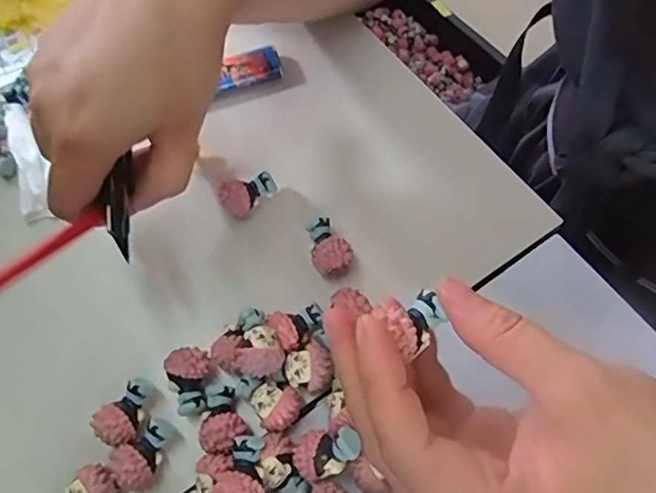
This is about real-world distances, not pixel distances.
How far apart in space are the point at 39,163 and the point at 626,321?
0.313m

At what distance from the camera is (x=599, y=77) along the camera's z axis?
27.7 cm

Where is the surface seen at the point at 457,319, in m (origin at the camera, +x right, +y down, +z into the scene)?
(0.040, 0.023, 0.175)

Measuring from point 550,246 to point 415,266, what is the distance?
6.7 centimetres

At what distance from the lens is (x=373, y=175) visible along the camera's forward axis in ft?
1.002

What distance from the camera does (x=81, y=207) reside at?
0.760ft

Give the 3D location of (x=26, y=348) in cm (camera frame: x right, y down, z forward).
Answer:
(-14.8, 5.0, 27.6)

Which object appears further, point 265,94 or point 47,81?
point 265,94

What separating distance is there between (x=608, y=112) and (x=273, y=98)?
0.180 metres

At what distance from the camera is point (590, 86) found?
28.1 cm

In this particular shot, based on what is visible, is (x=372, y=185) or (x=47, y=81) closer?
(x=47, y=81)

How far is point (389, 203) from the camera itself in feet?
0.977

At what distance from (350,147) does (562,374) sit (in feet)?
0.609

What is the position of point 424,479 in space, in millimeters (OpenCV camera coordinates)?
(26, 62, 150)

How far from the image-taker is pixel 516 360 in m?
0.166

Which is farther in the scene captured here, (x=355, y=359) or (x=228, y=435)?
(x=228, y=435)

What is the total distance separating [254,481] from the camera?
8.38 inches

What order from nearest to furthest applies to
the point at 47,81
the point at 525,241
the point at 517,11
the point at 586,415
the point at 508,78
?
the point at 586,415
the point at 47,81
the point at 525,241
the point at 508,78
the point at 517,11

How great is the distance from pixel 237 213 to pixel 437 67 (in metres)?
0.759

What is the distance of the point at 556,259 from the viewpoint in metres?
0.275

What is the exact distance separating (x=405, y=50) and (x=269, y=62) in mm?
714

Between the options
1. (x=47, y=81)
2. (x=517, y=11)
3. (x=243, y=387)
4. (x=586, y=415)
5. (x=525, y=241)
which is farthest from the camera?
(x=517, y=11)

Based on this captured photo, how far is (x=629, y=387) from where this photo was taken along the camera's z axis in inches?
6.34
